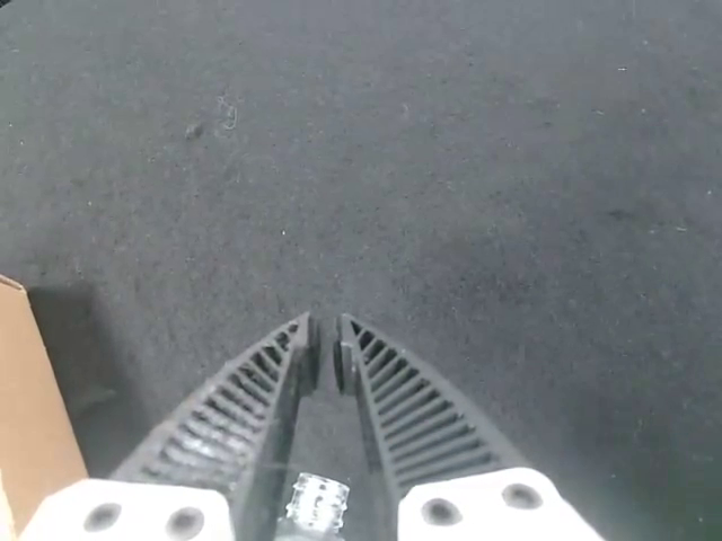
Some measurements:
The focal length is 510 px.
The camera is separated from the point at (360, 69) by 256 mm.
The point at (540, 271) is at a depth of 205 mm.
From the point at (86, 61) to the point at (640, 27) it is 289 mm.
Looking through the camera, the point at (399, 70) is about 251 mm away.
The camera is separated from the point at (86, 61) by 295 mm.
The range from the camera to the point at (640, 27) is 230 mm.
